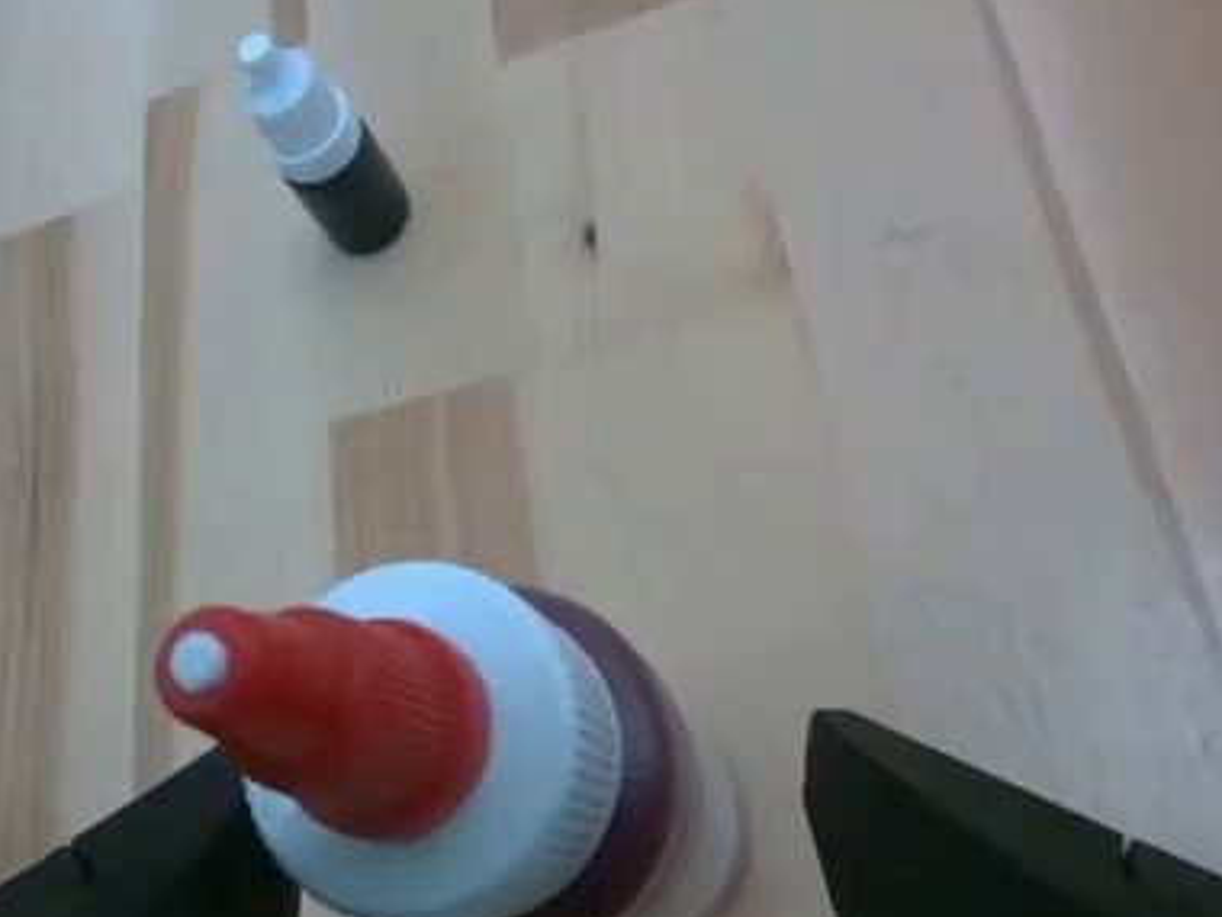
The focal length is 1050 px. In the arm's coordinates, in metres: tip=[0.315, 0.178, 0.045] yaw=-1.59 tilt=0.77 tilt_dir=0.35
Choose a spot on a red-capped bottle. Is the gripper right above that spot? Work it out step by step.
Red-capped bottle: pixel (455, 783)
Where the gripper would land: (561, 747)
Error right in the image ≈ -0.001 m
Error up in the image ≈ -0.007 m
Image right, in the arm's axes = (cos(yaw), sin(yaw)) = (cos(-1.59), sin(-1.59)) = (-0.019, -1.000)
Image up, in the arm's axes = (-sin(yaw), cos(yaw)) = (1.000, -0.019)
Move = error right × image right + error up × image up = -0.001 × (-0.019, -1.000) + (-0.007) × (1.000, -0.019) = (-0.007, 0.001) m
Goal = tip + move = (0.315, 0.178) + (-0.007, 0.001) = (0.308, 0.179) m
Distance to move = √((-0.007)² + 0.001²) = 0.007 m
Lined up (within 0.02 m)? 0.007 < 0.02, so yes
